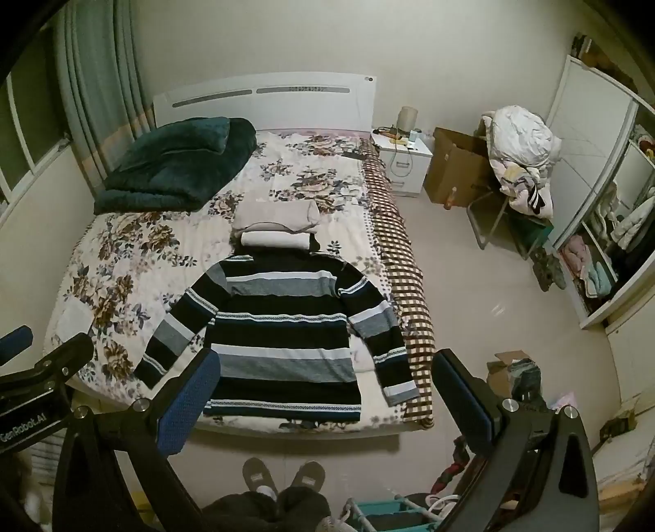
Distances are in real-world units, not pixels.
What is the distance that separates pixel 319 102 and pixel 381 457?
2.277 m

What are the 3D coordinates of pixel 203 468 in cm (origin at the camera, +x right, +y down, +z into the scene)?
(-55.0, 85.4, 76.2)

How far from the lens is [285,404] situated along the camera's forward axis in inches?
24.44

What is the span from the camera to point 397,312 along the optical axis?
2.616 feet

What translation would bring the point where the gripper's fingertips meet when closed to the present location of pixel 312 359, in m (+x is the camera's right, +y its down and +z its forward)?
(-0.041, 0.198, 0.549)

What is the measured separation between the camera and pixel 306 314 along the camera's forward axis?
0.752 metres

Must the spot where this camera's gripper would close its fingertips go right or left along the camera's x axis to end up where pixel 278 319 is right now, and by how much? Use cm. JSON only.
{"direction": "left", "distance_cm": 14.7}

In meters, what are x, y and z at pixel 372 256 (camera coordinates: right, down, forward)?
(0.171, -0.077, 0.934)

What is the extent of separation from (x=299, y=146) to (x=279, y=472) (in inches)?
72.16

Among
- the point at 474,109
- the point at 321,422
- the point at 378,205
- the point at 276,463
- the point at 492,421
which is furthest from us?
the point at 474,109

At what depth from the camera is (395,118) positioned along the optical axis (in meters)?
1.740

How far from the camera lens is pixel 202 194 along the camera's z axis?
1025 millimetres

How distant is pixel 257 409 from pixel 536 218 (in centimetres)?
204.8

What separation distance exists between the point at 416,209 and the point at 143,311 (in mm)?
1980

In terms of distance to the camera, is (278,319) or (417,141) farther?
(417,141)

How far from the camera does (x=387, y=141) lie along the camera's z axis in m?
1.702

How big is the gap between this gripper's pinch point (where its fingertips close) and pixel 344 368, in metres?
0.589

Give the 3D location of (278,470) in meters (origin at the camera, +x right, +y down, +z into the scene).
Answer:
(-0.206, 0.828, 0.821)

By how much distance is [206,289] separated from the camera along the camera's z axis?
2.583 feet

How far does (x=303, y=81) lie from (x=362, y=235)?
1.408 meters

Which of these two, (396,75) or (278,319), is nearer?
(278,319)

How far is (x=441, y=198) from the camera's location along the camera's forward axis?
195.3cm

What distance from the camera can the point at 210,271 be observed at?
2.732ft

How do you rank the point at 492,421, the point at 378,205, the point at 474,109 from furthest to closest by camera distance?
the point at 474,109 > the point at 378,205 > the point at 492,421

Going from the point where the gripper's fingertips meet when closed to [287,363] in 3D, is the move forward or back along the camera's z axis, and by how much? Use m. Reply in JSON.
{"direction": "forward", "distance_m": 0.542}

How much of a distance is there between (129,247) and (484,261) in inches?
88.94

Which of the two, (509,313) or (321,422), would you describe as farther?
(509,313)
